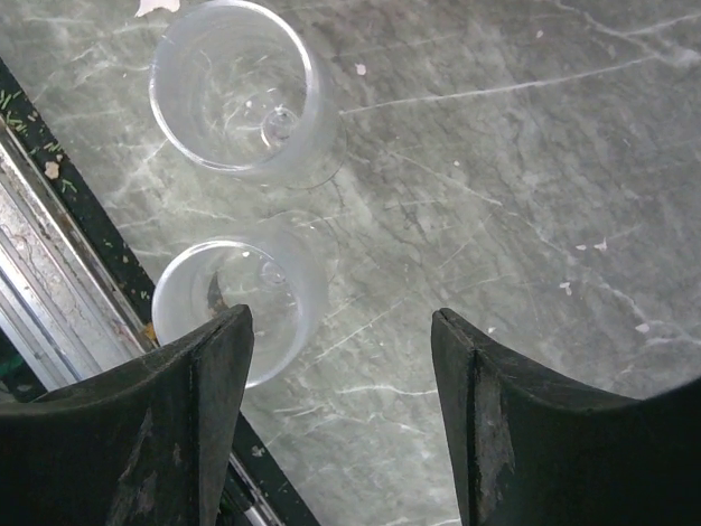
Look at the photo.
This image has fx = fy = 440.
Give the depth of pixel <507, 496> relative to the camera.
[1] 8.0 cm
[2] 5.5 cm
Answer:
[1]
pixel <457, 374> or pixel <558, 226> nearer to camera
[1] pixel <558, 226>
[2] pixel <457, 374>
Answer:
[2]
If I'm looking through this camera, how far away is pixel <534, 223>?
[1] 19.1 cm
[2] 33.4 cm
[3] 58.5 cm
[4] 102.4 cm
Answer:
[2]
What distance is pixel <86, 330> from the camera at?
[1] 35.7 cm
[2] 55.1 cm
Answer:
[1]
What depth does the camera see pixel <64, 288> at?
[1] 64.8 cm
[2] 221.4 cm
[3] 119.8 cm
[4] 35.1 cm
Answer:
[4]
